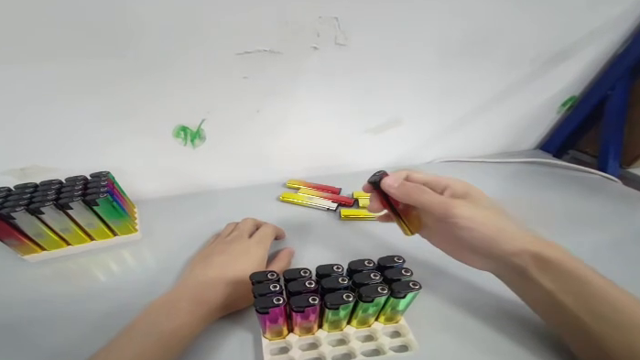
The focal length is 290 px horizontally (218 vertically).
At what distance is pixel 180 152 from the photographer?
38.6 cm

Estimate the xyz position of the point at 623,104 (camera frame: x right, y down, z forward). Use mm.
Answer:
(464, -140, 539)

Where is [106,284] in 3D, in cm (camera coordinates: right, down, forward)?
(-23.0, 14.6, 27.2)

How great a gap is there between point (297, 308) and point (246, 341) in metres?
0.09

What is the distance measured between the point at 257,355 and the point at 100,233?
23.9 centimetres

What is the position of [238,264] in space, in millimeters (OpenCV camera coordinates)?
(-69, 94, 229)

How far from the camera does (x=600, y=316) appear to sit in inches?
7.31

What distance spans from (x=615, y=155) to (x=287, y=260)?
0.60m

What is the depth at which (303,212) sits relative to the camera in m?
0.38

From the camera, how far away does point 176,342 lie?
0.551ft

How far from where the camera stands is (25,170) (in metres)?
0.33

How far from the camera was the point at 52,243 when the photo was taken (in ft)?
0.90

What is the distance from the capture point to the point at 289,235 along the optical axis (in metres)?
0.34

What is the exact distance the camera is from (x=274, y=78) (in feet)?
1.23

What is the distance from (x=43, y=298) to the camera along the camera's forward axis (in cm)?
23.4

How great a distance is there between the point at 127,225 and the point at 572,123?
72.8cm

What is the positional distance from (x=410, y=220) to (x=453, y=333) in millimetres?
129
